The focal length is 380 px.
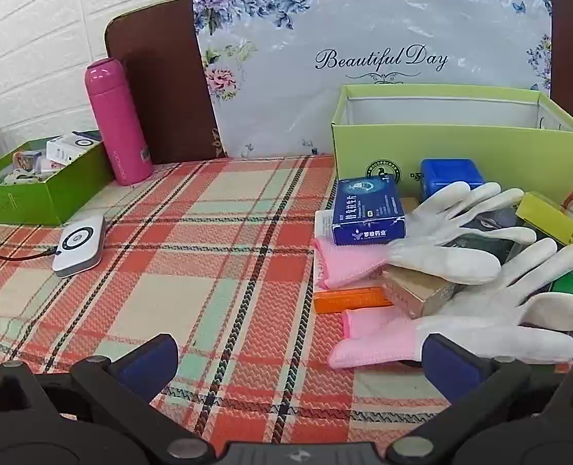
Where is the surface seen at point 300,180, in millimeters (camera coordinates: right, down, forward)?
(17, -63, 467)

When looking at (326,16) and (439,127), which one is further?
(326,16)

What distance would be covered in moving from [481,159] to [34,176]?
633mm

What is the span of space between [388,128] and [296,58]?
20.2 cm

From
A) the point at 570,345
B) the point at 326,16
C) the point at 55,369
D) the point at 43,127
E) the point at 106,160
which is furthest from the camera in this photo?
the point at 43,127

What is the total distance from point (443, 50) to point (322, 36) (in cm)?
15.9

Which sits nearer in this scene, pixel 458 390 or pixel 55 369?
pixel 458 390

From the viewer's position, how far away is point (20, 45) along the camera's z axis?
54.1cm

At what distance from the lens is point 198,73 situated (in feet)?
1.681

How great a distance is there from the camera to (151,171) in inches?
22.97

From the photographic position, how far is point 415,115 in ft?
1.569

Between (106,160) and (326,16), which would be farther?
(106,160)

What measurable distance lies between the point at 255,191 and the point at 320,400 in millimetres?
287

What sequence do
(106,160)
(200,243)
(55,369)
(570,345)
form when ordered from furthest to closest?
(106,160)
(200,243)
(55,369)
(570,345)

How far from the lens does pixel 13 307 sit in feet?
1.097

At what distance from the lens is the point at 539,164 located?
327mm

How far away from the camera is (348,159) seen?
14.82 inches

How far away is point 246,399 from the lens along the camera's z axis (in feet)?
0.762

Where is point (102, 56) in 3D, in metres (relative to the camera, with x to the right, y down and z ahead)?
(-0.308, -0.295, 0.539)

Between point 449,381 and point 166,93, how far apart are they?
0.561 m

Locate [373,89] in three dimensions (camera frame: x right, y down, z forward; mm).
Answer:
(114, -191, 475)

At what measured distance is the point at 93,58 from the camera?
1.782ft

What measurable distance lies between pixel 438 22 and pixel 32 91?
71.9 centimetres
